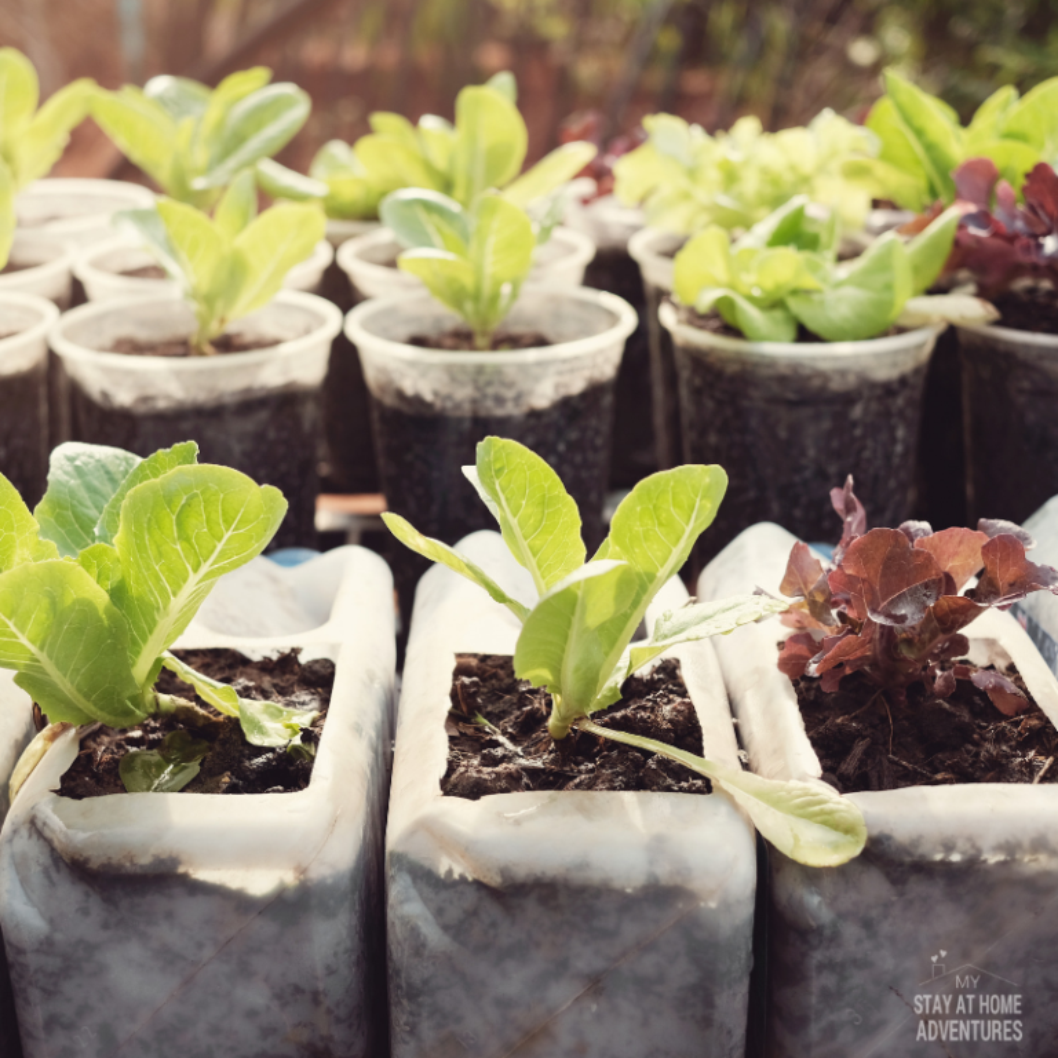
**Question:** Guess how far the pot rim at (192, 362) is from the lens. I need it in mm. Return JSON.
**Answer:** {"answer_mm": 595}

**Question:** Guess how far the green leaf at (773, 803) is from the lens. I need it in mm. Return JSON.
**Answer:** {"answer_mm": 420}

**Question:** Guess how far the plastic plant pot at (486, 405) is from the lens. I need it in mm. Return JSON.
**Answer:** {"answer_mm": 603}

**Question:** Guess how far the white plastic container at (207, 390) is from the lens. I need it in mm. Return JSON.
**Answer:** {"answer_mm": 602}

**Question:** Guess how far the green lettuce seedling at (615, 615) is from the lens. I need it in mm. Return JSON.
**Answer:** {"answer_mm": 438}

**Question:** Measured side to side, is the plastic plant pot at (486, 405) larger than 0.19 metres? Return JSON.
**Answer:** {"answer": false}

